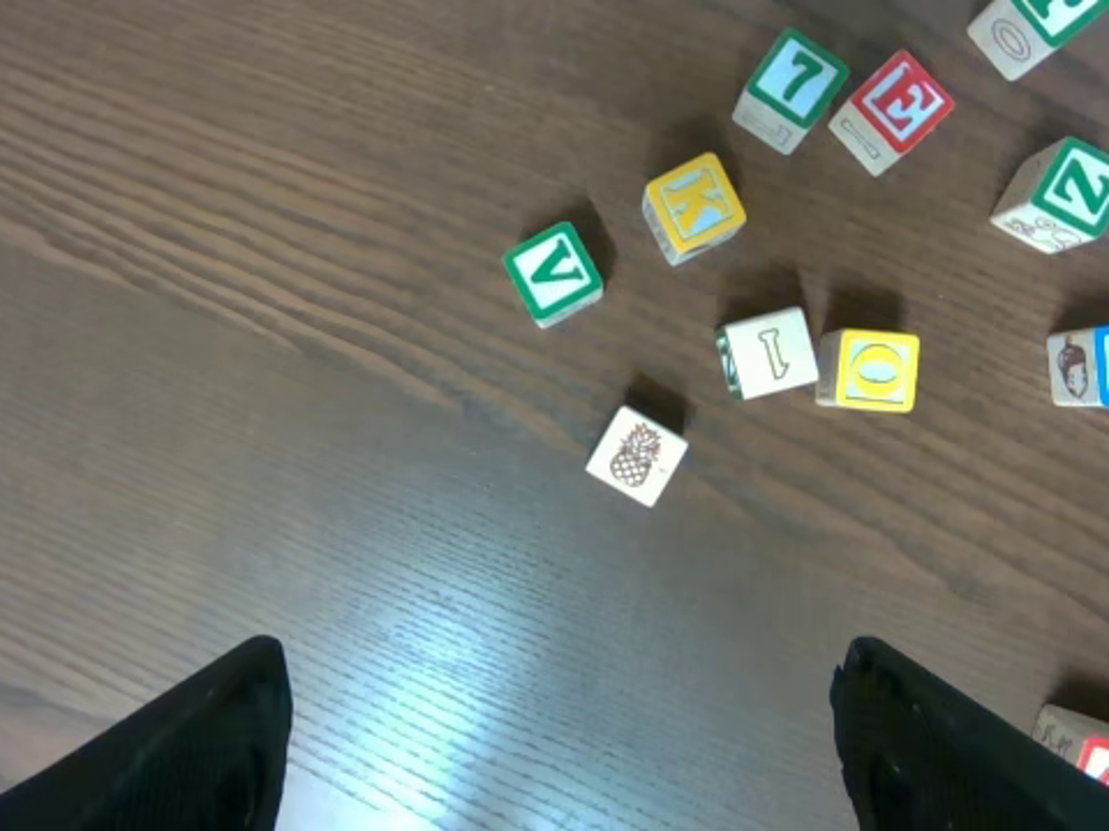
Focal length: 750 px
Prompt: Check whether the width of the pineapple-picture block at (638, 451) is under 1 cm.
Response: no

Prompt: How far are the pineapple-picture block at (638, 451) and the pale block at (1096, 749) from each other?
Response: about 21.0 cm

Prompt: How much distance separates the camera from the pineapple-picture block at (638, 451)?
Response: about 29.2 cm

